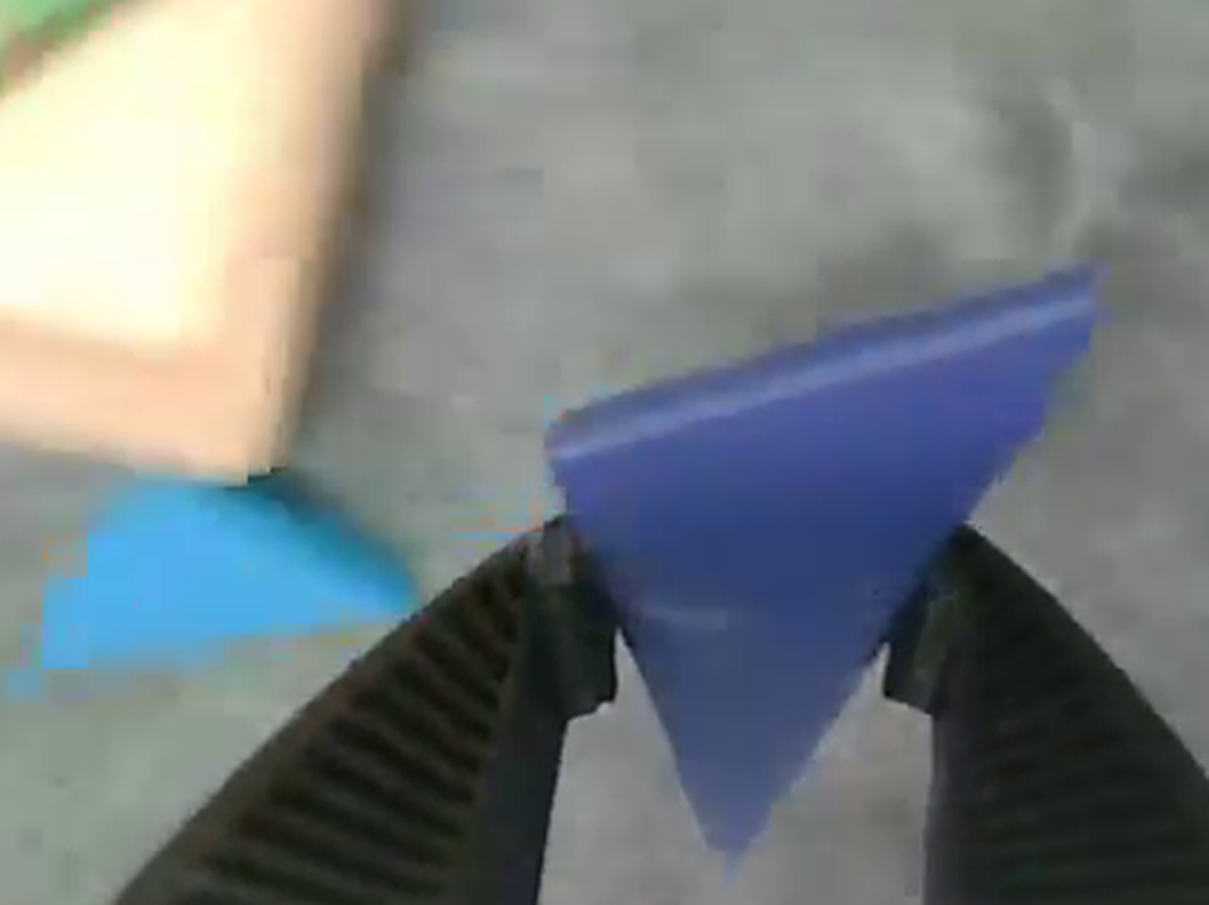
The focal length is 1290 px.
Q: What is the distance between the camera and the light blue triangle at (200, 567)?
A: Somewhere near 15.4 centimeters.
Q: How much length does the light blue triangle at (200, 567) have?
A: Somewhere around 4.0 centimeters.
